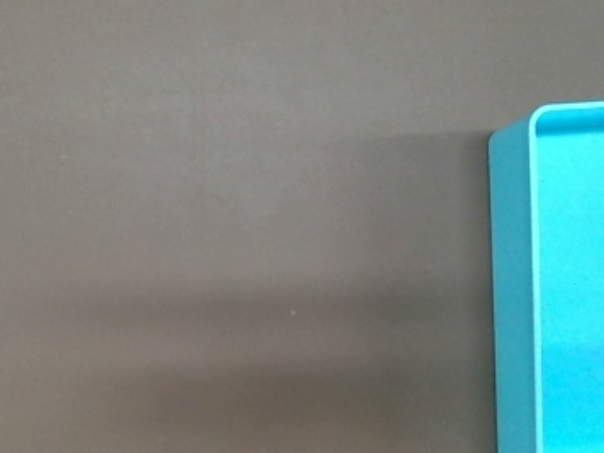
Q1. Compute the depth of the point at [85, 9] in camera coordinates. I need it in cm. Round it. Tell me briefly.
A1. About 53 cm from the camera.

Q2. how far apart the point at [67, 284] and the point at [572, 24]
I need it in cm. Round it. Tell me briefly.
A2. 47 cm

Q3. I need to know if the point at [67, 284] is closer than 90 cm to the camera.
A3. yes

